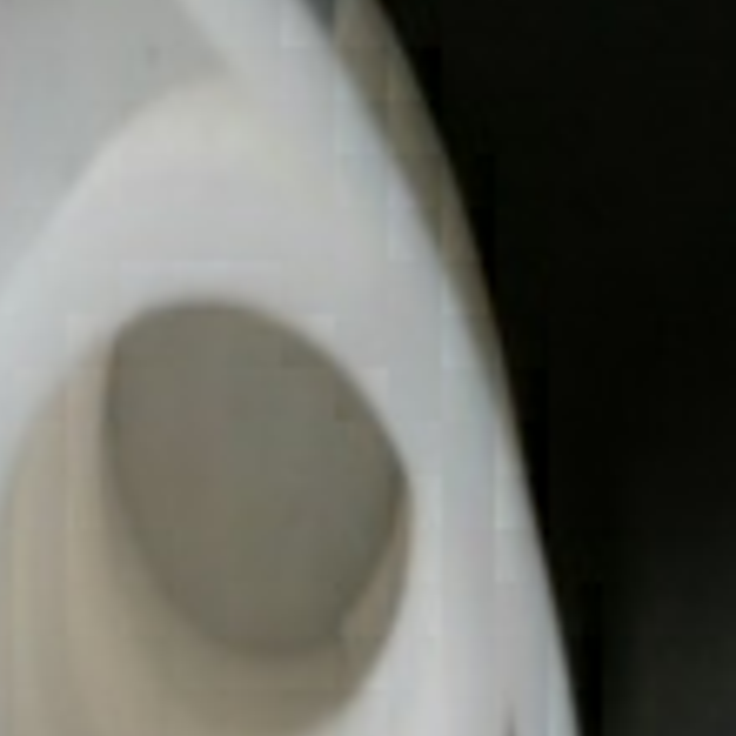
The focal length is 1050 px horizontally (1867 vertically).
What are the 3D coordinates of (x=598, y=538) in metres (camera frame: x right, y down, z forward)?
(0.020, 0.008, 0.090)

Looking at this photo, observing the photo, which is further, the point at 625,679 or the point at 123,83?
the point at 625,679

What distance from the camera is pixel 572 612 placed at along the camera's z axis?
0.299 feet

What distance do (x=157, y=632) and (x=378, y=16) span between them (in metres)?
0.031

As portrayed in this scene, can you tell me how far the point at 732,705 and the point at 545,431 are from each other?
0.076 feet

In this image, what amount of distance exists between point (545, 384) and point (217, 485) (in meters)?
0.028

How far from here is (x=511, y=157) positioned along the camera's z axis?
85 mm

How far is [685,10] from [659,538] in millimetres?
25

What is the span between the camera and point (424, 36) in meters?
0.083

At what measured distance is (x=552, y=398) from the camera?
8.8cm

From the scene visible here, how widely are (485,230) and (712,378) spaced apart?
21 millimetres

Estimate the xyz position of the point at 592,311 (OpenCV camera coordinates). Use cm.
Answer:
(1.9, -0.3, 8.7)

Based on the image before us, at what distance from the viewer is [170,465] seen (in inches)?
3.08

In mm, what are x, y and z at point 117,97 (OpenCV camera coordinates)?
(-16, -10, 71)

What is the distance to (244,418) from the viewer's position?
7.8cm

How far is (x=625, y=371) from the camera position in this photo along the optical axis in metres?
0.088

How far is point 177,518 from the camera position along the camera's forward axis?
0.078 m

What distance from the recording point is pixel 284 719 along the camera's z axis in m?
0.078

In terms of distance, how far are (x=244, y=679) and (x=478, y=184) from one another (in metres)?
0.029
